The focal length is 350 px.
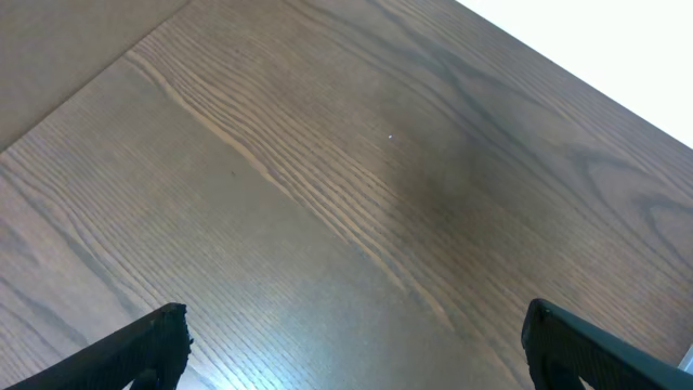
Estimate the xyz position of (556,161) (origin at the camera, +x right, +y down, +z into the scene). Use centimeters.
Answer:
(24.3, -4.0, 41.0)

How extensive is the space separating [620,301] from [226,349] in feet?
1.34

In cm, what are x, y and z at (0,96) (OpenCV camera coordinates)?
(-42.2, -12.0, 42.2)

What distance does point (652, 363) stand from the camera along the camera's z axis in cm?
6.2

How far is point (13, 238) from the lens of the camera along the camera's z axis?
37.3cm

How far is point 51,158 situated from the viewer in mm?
400

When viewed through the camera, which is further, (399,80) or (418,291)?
(399,80)

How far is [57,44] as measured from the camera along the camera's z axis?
44.6 cm

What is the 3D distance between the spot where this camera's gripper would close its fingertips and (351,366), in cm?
28.1

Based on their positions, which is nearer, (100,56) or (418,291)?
(418,291)

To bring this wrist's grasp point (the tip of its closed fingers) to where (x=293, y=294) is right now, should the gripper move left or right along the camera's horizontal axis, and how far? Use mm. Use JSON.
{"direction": "left", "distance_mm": 55}

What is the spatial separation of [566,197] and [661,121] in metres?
0.16

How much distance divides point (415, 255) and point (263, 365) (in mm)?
188

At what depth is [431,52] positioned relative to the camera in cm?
45.2

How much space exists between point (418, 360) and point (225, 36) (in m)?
0.45

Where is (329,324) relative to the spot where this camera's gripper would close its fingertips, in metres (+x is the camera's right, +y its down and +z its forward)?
(-0.018, 0.096, 0.258)

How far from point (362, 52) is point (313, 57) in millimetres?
63

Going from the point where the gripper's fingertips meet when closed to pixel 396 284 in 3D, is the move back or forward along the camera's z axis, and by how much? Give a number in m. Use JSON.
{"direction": "forward", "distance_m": 0.270}

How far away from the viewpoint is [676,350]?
1.154 feet

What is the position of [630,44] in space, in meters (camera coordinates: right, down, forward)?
(0.298, -0.159, 0.368)

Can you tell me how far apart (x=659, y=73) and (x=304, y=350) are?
473mm

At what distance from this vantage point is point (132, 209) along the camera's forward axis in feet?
1.26

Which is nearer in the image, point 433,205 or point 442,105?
point 433,205

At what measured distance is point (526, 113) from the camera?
0.43m

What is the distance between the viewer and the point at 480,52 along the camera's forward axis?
0.45m
